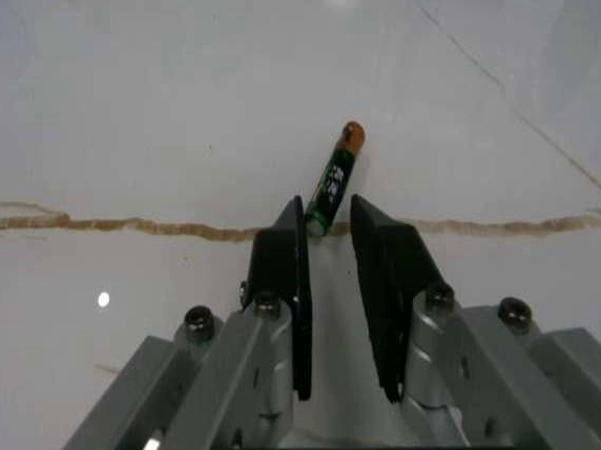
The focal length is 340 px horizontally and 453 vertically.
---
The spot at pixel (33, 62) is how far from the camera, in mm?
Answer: Approximately 179mm.
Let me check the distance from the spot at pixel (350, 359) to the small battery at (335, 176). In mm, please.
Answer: Approximately 50mm.
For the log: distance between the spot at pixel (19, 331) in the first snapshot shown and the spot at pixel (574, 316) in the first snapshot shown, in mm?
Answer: Approximately 183mm.
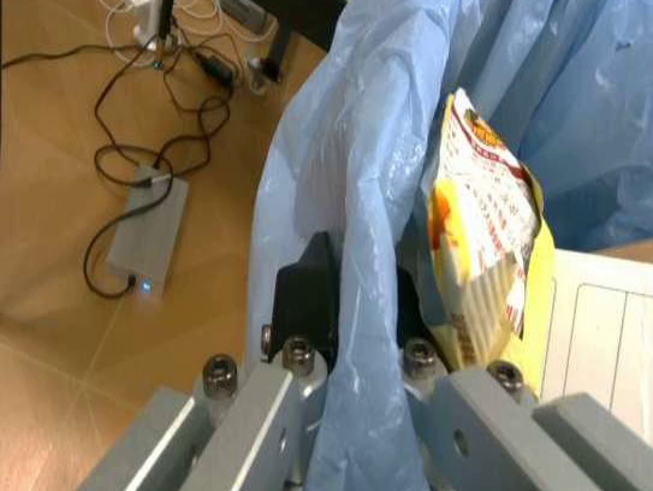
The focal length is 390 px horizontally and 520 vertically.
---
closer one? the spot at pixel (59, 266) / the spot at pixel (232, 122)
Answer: The spot at pixel (59, 266).
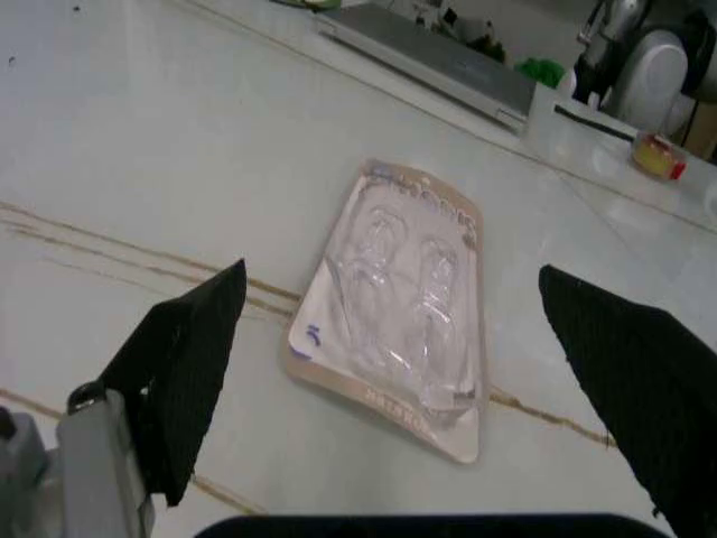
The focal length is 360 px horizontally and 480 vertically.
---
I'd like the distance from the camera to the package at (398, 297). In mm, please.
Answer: Approximately 225mm.
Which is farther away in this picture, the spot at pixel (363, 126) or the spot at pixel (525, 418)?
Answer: The spot at pixel (363, 126).
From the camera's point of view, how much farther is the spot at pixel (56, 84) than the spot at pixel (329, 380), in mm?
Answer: Approximately 106mm.
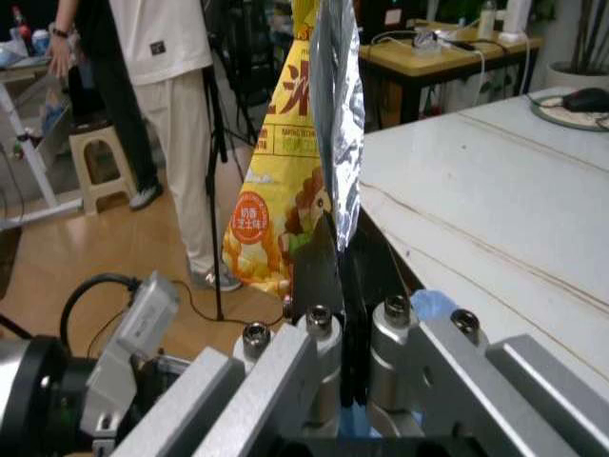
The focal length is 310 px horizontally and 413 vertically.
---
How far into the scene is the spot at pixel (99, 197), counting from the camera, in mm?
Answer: Approximately 2196mm.
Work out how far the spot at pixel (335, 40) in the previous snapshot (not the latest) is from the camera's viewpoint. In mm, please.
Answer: Approximately 506mm.
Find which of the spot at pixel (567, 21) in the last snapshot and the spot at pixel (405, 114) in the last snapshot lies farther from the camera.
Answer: The spot at pixel (567, 21) in the last snapshot.
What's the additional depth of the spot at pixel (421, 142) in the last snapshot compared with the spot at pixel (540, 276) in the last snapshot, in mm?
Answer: Approximately 310mm.
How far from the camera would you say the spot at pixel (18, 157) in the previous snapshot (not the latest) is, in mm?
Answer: Approximately 226mm.
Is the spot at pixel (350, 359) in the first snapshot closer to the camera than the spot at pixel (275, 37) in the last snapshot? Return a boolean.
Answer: True
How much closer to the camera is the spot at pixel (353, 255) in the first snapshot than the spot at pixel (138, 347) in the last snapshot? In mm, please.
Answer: 79mm.
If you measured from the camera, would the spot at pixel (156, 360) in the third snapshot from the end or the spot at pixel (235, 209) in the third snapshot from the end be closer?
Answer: The spot at pixel (156, 360) in the third snapshot from the end.
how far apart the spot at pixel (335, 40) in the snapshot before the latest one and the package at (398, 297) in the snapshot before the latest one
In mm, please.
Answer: Approximately 384mm.
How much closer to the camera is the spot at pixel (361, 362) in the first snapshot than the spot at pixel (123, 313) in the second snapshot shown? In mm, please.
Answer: 761mm.
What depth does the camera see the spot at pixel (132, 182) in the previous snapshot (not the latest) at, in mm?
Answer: Approximately 236mm.
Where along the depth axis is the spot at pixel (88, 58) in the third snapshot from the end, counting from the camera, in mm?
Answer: Approximately 1162mm.
